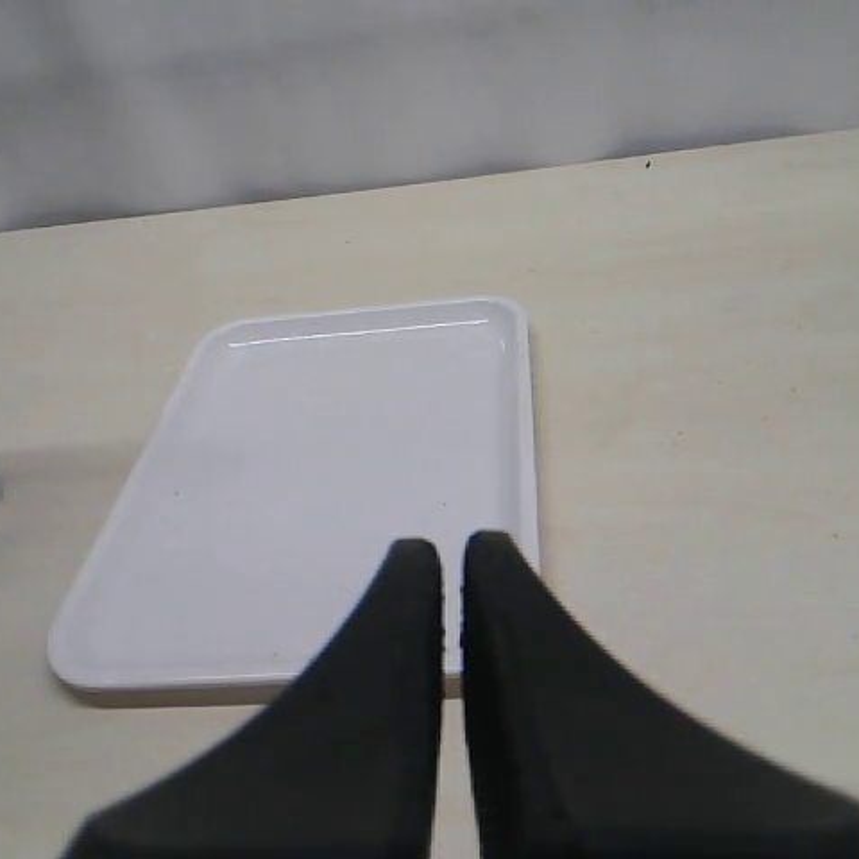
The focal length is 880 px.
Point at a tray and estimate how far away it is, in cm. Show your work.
Position in the image: (330, 466)
Opposite edges: (119, 498), (536, 494)
Size in the image = √((536 - 119)² + (498 - 494)²) = 417 px
Real size ≈ 19.6 cm
Distance from the camera = focal length · real size / size in the image = 880 · 19.6 / 417 = 41.4 cm
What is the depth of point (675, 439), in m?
0.418
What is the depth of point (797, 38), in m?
0.643
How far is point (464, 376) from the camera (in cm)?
48.0
